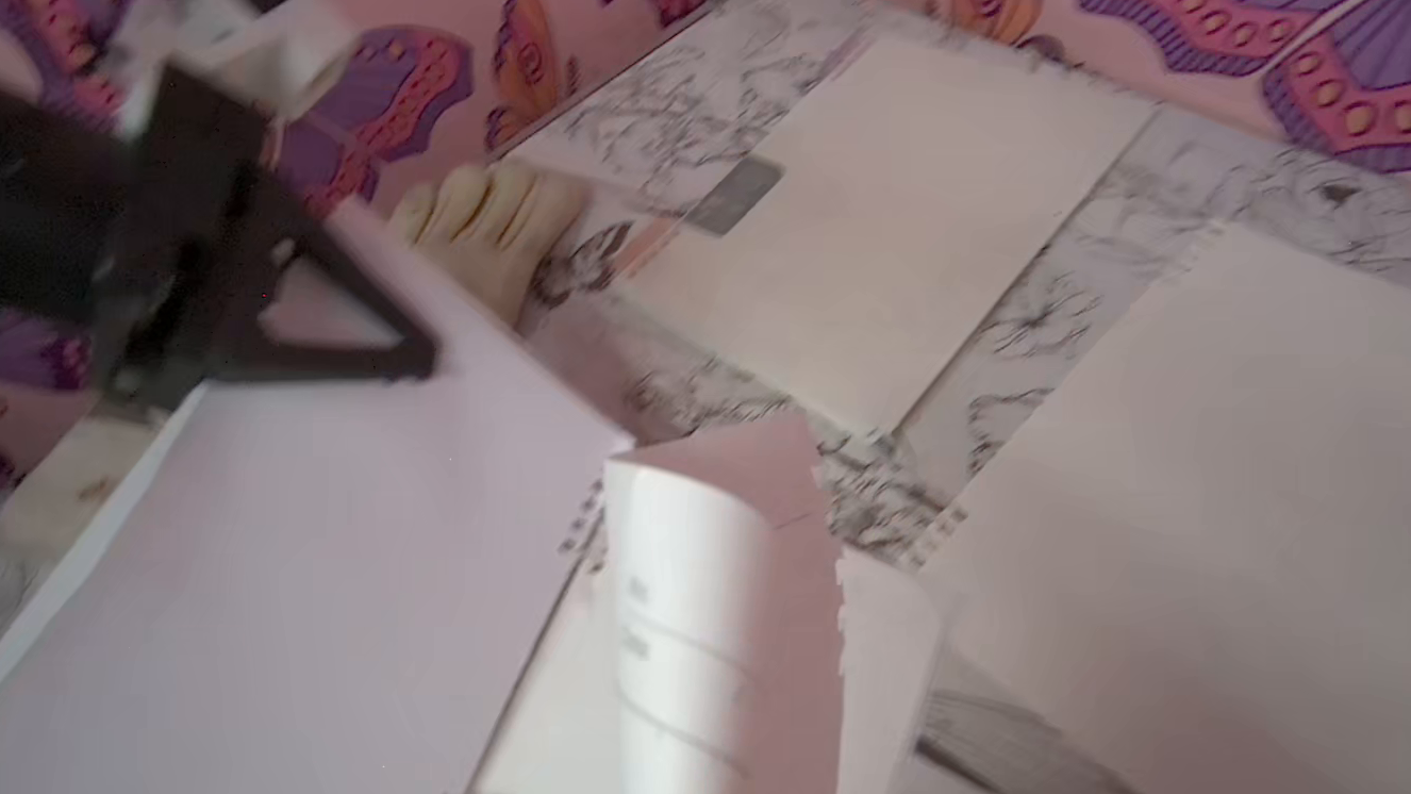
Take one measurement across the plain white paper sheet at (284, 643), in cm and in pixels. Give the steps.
Actual size: about 15.6 cm
Edges: (106, 506), (467, 784)
Apparent size = sqrt((467 - 106)^2 + (784 - 506)^2) = 456 px
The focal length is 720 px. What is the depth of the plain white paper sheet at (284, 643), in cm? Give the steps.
Distance = focal length * actual size / apparent size = 720 * 15.6 / 456 = 24.6 cm
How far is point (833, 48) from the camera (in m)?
0.504
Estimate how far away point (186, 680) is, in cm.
22.7
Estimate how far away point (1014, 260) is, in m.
0.374
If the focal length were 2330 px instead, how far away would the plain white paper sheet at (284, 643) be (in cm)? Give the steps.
Distance = focal length * actual size / apparent size = 2330 * 15.6 / 456 = 79.7 cm
